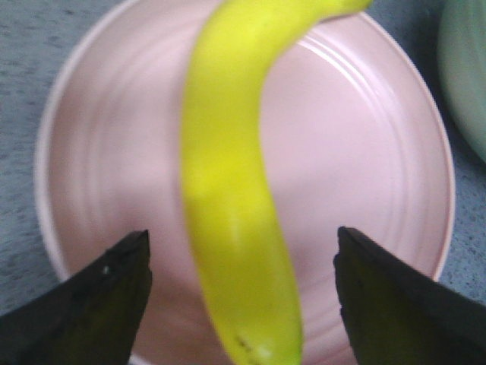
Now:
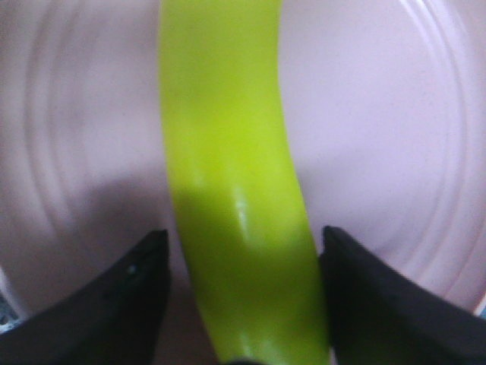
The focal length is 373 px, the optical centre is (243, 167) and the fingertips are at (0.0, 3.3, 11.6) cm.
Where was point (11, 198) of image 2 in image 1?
[63, 195]
